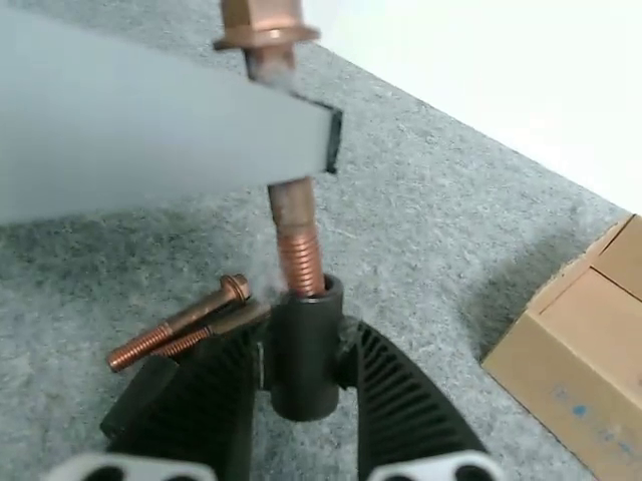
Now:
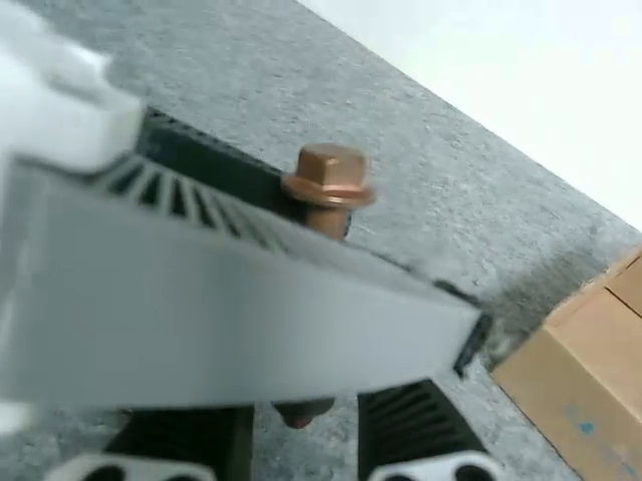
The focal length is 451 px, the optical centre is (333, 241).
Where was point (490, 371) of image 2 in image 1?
[480, 362]
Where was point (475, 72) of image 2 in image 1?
[443, 67]
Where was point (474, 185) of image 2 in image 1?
[452, 179]
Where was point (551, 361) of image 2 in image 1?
[537, 346]
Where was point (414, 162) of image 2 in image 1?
[390, 162]
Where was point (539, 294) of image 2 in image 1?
[524, 280]
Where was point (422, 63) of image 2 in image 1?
[390, 63]
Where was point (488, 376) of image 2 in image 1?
[479, 367]
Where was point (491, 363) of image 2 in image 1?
[481, 354]
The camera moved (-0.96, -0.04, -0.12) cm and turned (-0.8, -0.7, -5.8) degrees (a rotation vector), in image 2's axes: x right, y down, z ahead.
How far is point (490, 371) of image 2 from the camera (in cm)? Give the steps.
In image 1: (480, 362)
Lens distortion: small
Without the rotation = (480, 362) rotated by (0.8, 0.7, 5.8) degrees = (473, 370)
Disparity in x = 473 - 490 = -17 px
Pixels from centre = 473 - 333 = 140 px
Depth = (focal length * move right - pixels from centre * move ahead) / disparity = (451 * (-0.96) - 140 * (-0.12)) / (-17) = (-432.96 - (-16.8)) / (-17) = -416.16 / (-17) = 24.5 cm
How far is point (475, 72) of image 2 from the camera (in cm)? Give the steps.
In image 1: (443, 67)
Lens distortion: small
Without the rotation = (443, 67) rotated by (0.8, 0.7, 5.8) degrees = (467, 72)
Disparity in x = 467 - 475 = -8 px, too small to triangulate
Depth ≈ 46.6 cm
